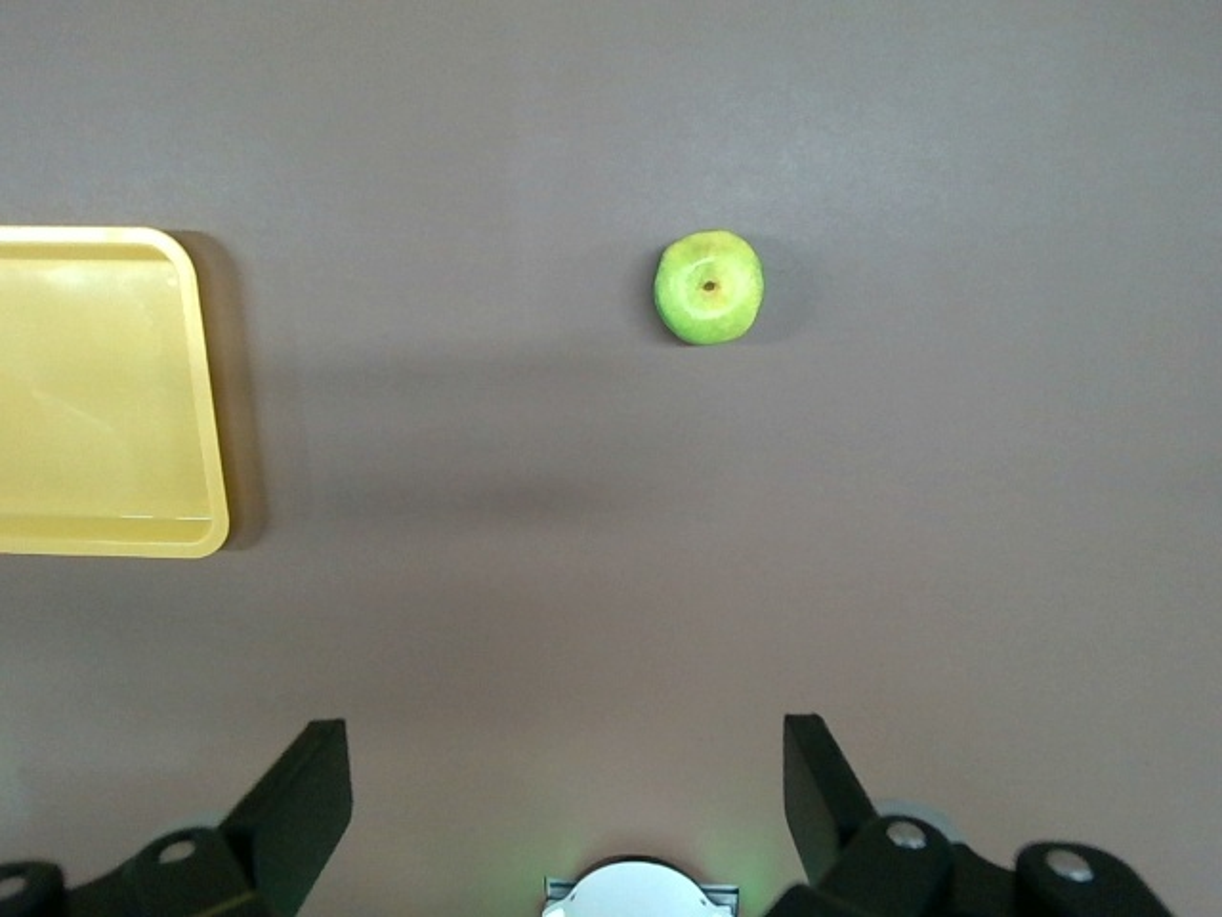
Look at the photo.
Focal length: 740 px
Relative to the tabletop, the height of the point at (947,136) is 0 cm.
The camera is 57 cm above the tabletop.
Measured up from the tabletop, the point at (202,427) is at 3 cm.
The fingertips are 43 cm off the tabletop.
